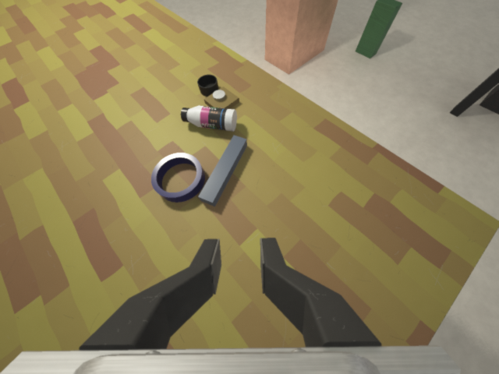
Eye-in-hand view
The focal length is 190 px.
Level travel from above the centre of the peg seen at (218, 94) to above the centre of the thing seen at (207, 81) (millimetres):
52
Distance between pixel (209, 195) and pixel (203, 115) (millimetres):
173
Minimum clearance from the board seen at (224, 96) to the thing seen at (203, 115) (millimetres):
10
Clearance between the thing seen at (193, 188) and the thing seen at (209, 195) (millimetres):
12
